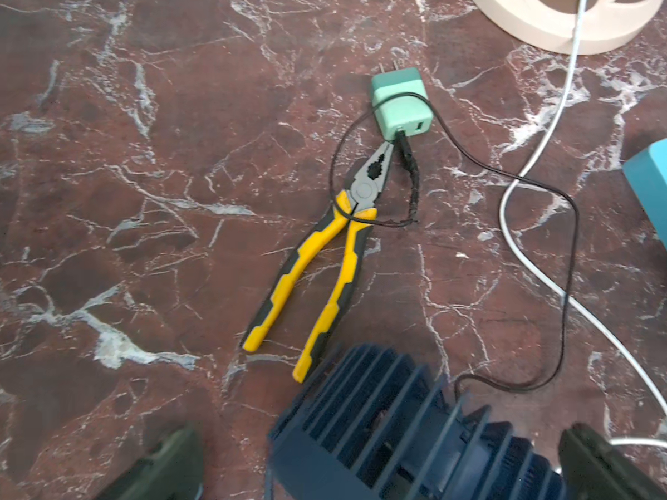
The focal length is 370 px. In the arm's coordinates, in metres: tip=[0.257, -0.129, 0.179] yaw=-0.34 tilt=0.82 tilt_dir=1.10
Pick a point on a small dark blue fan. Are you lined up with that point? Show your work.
Small dark blue fan: pixel (413, 461)
Going straight down, the gripper lands at: (362, 415)
Gap right in the image ~ 0.018 m
Gap up in the image ~ -0.014 m
Image right, in the arm's axes = (cos(yaw), sin(yaw)) = (cos(-0.34), sin(-0.34)) = (0.943, -0.333)
Image up, in the arm's axes = (-sin(yaw), cos(yaw)) = (0.333, 0.943)
Move = gap right * image right + gap up * image up = 0.018 * (0.943, -0.333) + (-0.014) * (0.333, 0.943) = (0.012, -0.019) m
New position = tip + move = (0.257, -0.129) + (0.012, -0.019) = (0.269, -0.148) m
Length of the move = sqrt(0.012**2 + (-0.019)**2) = 0.022 m
Lined up (within 0.02 m)? 0.022 >= 0.02, so no
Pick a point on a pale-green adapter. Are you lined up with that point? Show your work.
Pale-green adapter: pixel (399, 106)
Going straight down, the gripper lands at: (362, 415)
Gap right in the image ~ 0.036 m
Gap up in the image ~ 0.199 m
Image right, in the arm's axes = (cos(yaw), sin(yaw)) = (cos(-0.34), sin(-0.34)) = (0.943, -0.333)
Image up, in the arm's axes = (-sin(yaw), cos(yaw)) = (0.333, 0.943)
Move = gap right * image right + gap up * image up = 0.036 * (0.943, -0.333) + 0.199 * (0.333, 0.943) = (0.100, 0.176) m
New position = tip + move = (0.257, -0.129) + (0.100, 0.176) = (0.357, 0.047) m
Length of the move = sqrt(0.100**2 + 0.176**2) = 0.202 m
Lined up (within 0.02 m)? 0.202 >= 0.02, so no
